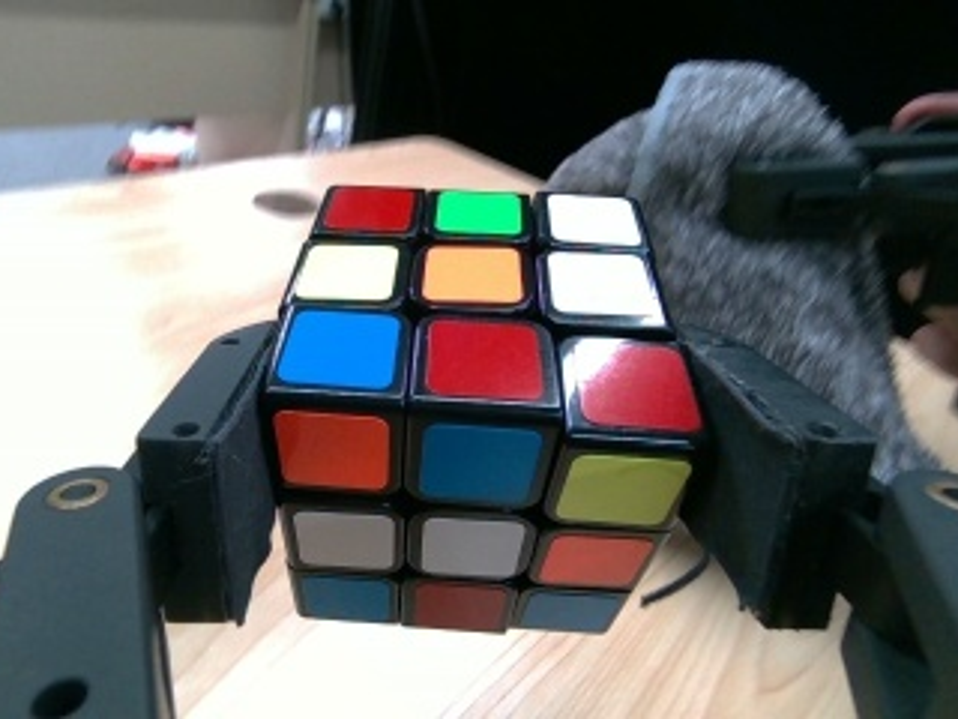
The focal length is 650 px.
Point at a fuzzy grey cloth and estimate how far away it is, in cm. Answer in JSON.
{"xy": [785, 295], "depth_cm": 21.9}
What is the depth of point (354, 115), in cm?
152.9
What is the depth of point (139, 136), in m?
2.186
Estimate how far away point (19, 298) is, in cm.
31.9
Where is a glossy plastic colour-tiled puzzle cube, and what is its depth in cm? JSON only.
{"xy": [480, 411], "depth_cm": 7.8}
